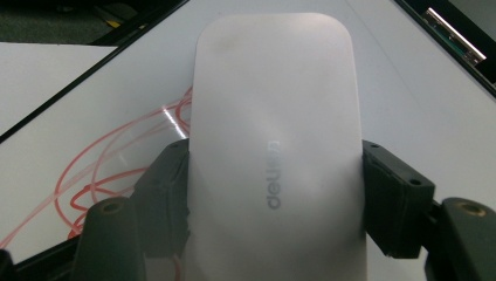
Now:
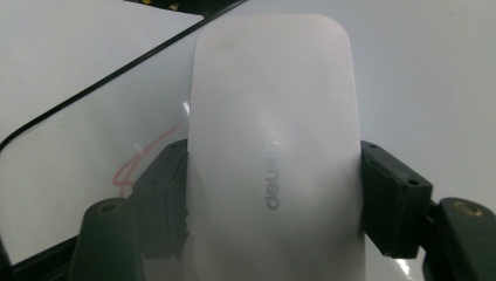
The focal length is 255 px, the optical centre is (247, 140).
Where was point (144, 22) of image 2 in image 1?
[81, 62]
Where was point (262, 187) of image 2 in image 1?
moved
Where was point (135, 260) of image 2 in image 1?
on the gripper
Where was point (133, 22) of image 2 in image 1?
[69, 64]
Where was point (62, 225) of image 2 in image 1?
out of view
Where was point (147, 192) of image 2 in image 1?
on the gripper
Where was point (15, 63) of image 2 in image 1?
out of view
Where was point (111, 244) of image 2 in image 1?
on the gripper
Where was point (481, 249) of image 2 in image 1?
on the gripper
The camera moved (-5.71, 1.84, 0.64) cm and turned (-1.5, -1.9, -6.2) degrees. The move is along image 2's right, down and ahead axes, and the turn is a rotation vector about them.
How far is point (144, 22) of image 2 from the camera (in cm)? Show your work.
Match in image 1: (81, 62)
Lens distortion: small
Corrected for the turn = (81, 62) rotated by (1.5, 1.9, 6.2) degrees = (101, 39)
Disparity in x = 101 - 144 = -43 px
Pixels from centre = 101 - 247 = -146 px
Depth = (focal length * move right - pixels from centre * move ahead) / disparity = (255 * (-5.71) - (-146) * 0.64) / (-43) = (-1456.05 - (-93.44)) / (-43) = -1362.61 / (-43) = 31.7 cm
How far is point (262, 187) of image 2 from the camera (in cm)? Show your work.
Match in image 1: it moved, so can't triangulate
Depth: about 8.4 cm
